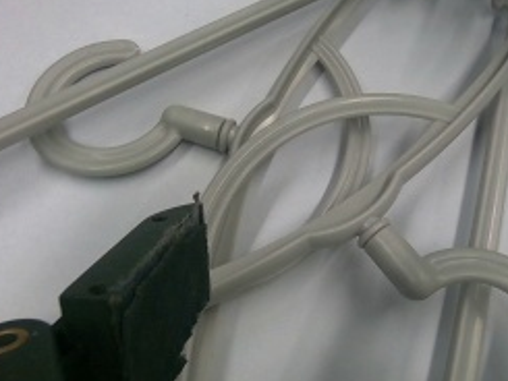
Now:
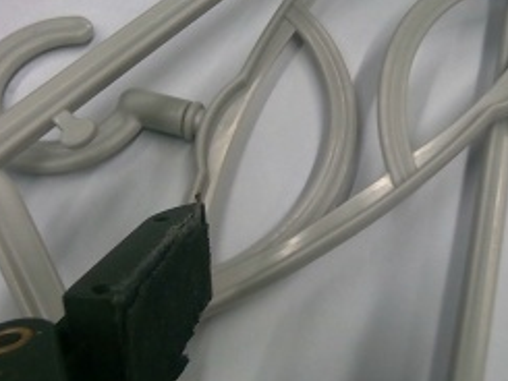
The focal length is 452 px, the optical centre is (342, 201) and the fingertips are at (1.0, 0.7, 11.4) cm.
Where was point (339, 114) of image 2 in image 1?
[355, 133]
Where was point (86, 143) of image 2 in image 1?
[130, 151]
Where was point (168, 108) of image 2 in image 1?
[206, 123]
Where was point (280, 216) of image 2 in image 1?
[301, 223]
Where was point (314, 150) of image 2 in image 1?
[332, 163]
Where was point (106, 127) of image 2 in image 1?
[149, 137]
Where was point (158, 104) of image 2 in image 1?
[197, 119]
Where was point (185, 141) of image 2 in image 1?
[219, 153]
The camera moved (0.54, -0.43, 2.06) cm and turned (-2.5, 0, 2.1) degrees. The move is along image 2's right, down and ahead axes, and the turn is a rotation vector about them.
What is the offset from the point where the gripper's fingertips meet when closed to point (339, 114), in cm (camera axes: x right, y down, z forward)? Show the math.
Match in image 1: (355, 133)
Lens distortion: small, but the parallax is too slight for a reliable depth
Estimated depth ≈ 17.2 cm
Right of the camera = (x − centre x) × depth ÷ focal length = (339 − 342) × 17.2 ÷ 452 = -0.1 cm
Down from the camera = (y − centre y) × depth ÷ focal length = (114 − 201) × 17.2 ÷ 452 = -3.3 cm
Offset = (right, down, depth) − fingertips = (-0.1, -3.3, 17.2) − (1.0, 0.7, 11.4) = (-1.1, -4.0, 5.8) cm
If I closed now, would that point be between the fingertips? no
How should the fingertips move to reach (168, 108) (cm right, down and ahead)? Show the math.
Match in image 1: (206, 123)
Lens distortion: small
Without the rotation = (206, 123) rotated by (2.5, 0, -2.1) degrees = (202, 108)
Parallax in x = 202 − 168 = 34 px
Pixels from centre = 202 − 342 = -140 px
Depth = (focal length × move right − pixels from centre × move ahead) ÷ parallax = (452 × 0.54 − (-140) × 2.06) ÷ 34 = (244.08 − (-288.4)) ÷ 34 = 532.48 ÷ 34 = 15.7 cm
Right of the camera = (x − centre x) × depth ÷ focal length = (168 − 342) × 15.7 ÷ 452 = -6.0 cm
Down from the camera = (y − centre y) × depth ÷ focal length = (108 − 201) × 15.7 ÷ 452 = -3.2 cm
Offset = (right, down, depth) − fingertips = (-6.0, -3.2, 15.7) − (1.0, 0.7, 11.4) = (-7.0, -3.9, 4.3) cm
If I closed now, would that point be between the fingertips? no
